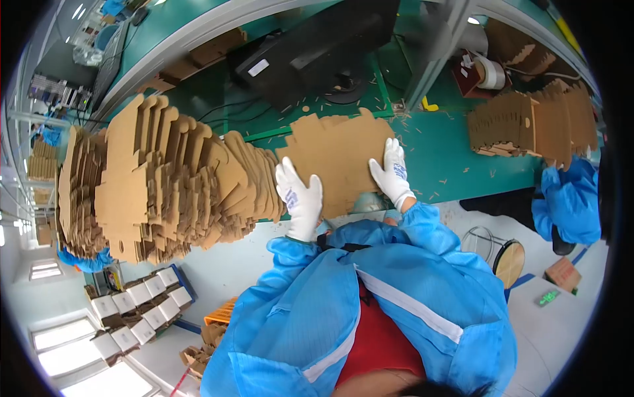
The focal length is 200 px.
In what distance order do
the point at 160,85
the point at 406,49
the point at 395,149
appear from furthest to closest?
the point at 160,85 > the point at 406,49 > the point at 395,149

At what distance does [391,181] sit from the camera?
0.41 meters

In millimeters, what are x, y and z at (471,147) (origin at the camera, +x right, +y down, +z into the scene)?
(565, -154, 501)

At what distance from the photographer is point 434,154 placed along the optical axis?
54.4 cm

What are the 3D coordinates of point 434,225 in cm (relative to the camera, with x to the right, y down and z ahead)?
(25.4, 6.1, 33.3)

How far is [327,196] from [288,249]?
0.632ft

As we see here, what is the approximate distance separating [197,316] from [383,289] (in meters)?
2.33

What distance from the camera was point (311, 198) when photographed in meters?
0.41

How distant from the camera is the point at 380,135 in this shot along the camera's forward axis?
501mm

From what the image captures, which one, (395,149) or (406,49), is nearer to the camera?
(395,149)

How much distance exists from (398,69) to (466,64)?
25.8 cm

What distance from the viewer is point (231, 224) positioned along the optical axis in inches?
20.34

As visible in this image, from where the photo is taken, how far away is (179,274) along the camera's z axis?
1694mm

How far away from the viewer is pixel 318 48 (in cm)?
35.5

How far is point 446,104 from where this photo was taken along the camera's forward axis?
20.81 inches

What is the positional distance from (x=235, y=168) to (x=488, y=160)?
0.80 metres

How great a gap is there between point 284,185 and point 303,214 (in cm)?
8.6

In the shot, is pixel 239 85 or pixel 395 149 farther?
pixel 239 85

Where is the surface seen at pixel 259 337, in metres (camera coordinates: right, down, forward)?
(-0.050, 0.164, 0.186)

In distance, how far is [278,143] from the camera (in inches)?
26.60

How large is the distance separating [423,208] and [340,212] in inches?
8.44

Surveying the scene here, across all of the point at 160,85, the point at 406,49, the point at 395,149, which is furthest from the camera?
the point at 160,85
